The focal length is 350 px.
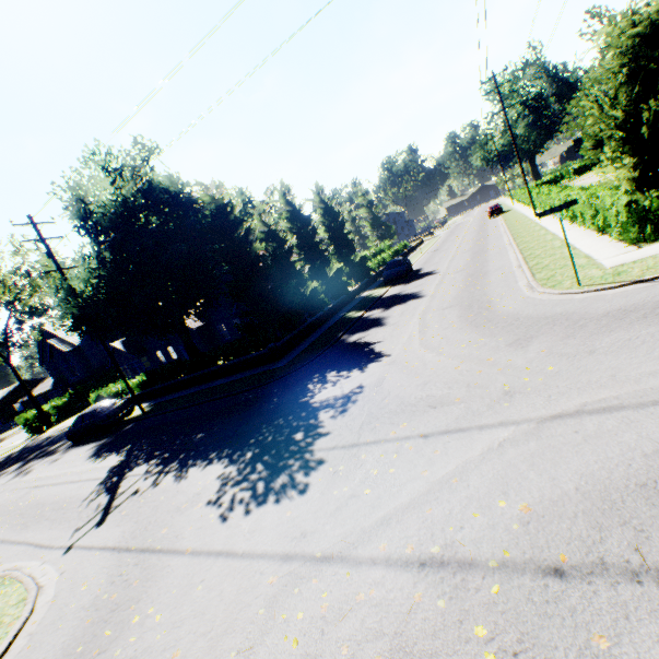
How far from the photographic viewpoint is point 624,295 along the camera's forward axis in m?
8.74

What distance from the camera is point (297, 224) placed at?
28.0 metres

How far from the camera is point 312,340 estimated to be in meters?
20.1

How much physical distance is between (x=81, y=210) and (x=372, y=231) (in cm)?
6283

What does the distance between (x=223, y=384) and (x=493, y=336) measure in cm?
1408

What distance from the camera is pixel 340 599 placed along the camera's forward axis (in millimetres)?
4207

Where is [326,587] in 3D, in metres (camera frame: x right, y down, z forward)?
(-0.04, 3.31, 4.45)

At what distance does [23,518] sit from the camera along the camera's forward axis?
12098 millimetres

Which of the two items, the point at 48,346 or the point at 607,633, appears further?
the point at 48,346

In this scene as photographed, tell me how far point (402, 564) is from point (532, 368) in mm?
4978

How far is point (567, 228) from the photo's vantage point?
19.3m

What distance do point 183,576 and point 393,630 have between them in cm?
393

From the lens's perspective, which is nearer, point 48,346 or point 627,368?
point 627,368

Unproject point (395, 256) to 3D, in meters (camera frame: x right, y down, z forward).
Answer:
(8.65, -9.59, 46.04)

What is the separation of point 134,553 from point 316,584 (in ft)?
15.4

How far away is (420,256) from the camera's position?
1593 inches

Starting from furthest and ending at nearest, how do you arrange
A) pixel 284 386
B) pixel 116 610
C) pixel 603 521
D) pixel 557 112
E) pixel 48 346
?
pixel 557 112 > pixel 48 346 > pixel 284 386 > pixel 116 610 > pixel 603 521

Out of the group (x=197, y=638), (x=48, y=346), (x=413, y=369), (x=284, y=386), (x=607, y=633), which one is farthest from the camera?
(x=48, y=346)

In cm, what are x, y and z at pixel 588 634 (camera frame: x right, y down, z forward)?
(221, 260, 294)

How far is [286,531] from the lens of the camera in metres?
5.77

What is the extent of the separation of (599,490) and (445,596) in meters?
2.22

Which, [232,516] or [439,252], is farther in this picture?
[439,252]

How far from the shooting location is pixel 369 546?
4.76 m
